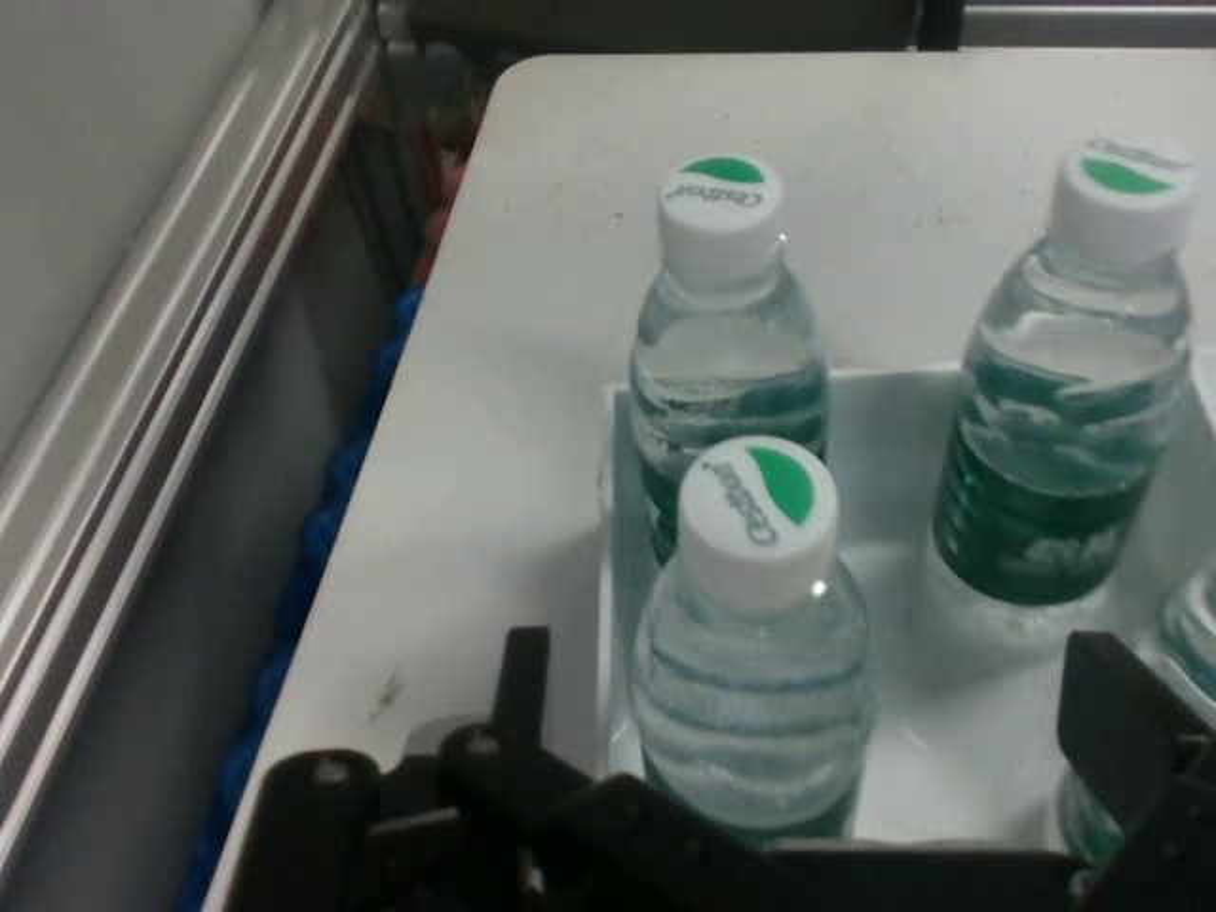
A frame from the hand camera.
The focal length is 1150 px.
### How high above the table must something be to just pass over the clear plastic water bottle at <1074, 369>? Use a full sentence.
The top of the clear plastic water bottle at <1074, 369> is 18.6 cm above the table.

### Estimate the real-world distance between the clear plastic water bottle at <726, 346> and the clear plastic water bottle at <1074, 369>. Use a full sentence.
The clear plastic water bottle at <726, 346> and the clear plastic water bottle at <1074, 369> are 9.0 cm apart.

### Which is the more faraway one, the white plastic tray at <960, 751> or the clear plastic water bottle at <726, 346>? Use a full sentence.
Seen from the camera, of the white plastic tray at <960, 751> and the clear plastic water bottle at <726, 346> the further one is the white plastic tray.

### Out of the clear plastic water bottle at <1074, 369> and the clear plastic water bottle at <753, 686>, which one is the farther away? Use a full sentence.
In this photo, of the clear plastic water bottle at <1074, 369> and the clear plastic water bottle at <753, 686>, the more distant one is the clear plastic water bottle at <1074, 369>.

